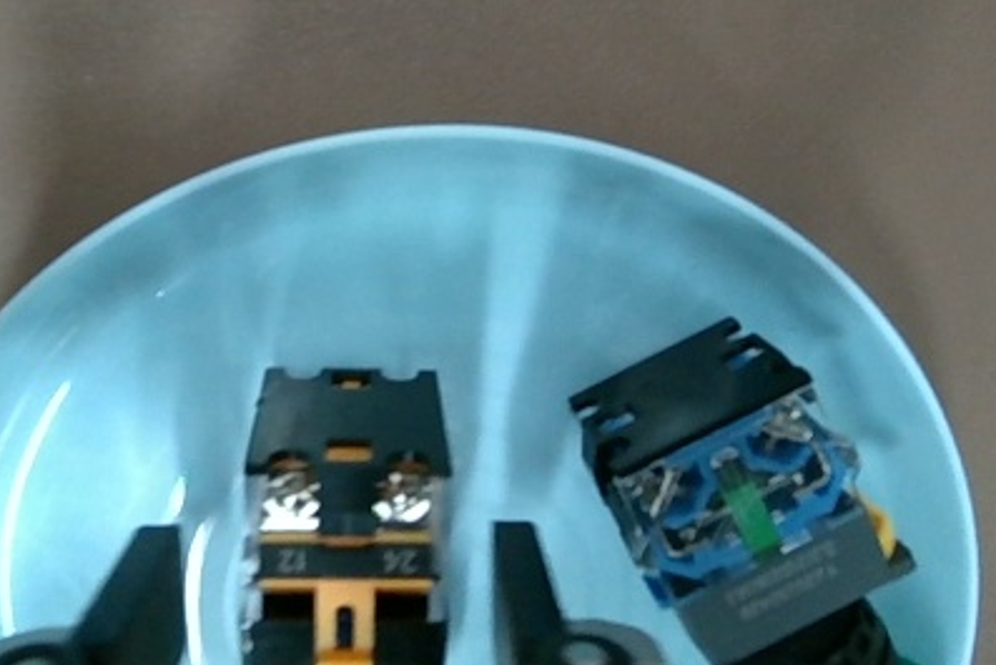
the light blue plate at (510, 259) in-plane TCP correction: 0.029 metres to the right and 0.053 metres up.
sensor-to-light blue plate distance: 0.162 metres.
